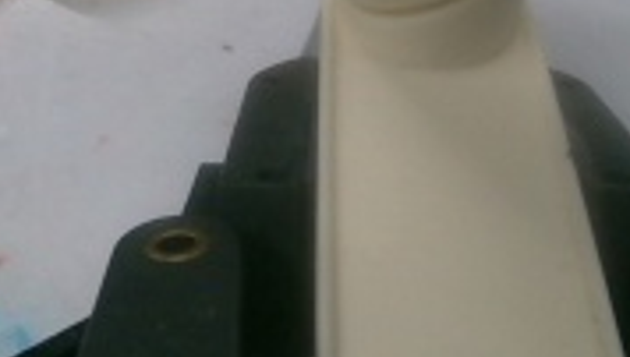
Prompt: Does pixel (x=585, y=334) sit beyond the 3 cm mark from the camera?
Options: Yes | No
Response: Yes

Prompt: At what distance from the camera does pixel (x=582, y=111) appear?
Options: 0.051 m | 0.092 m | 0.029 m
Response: 0.092 m

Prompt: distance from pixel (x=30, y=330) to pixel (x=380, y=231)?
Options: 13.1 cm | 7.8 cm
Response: 13.1 cm

